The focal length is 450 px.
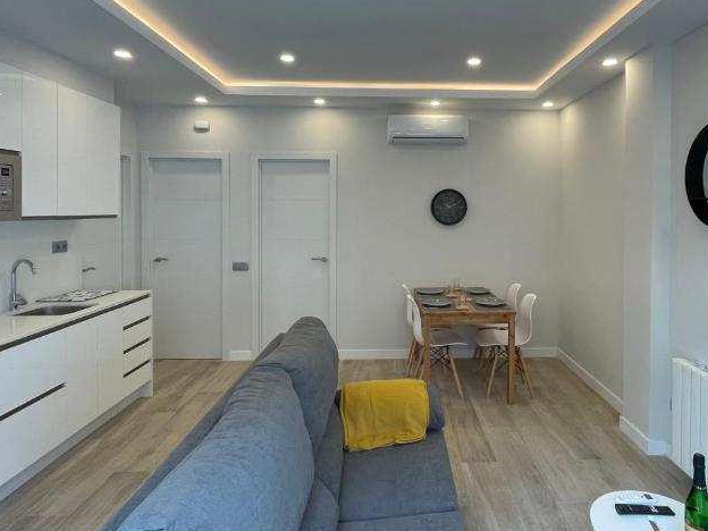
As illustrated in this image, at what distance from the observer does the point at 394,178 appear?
184 inches

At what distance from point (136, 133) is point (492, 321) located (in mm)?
3993

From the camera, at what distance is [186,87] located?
4.03 m

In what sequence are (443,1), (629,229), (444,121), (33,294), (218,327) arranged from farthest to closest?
1. (218,327)
2. (444,121)
3. (33,294)
4. (629,229)
5. (443,1)

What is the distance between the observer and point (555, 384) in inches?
160

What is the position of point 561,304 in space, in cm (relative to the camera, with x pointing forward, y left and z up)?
(463, -227, -40)

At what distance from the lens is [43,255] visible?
3.57m

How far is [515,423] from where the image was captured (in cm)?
336

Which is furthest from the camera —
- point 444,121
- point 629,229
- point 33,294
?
point 444,121

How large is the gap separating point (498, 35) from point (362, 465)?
277cm

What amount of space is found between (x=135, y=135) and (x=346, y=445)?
398 cm

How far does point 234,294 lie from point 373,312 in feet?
4.82

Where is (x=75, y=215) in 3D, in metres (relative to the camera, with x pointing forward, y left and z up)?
(3.41, 1.90, 0.39)

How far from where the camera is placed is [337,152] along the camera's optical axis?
4677mm

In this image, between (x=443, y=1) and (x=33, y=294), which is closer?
(x=443, y=1)

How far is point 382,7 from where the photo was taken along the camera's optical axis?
2.54 meters

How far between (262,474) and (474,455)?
211 cm

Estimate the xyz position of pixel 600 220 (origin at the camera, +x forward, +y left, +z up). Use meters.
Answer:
(3.64, -2.19, 0.40)

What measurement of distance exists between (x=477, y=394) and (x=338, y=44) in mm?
3091

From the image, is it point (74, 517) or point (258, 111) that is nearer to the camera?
point (74, 517)

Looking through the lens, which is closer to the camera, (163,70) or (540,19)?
(540,19)

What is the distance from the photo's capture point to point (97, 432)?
360cm

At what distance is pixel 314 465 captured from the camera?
1.83 meters
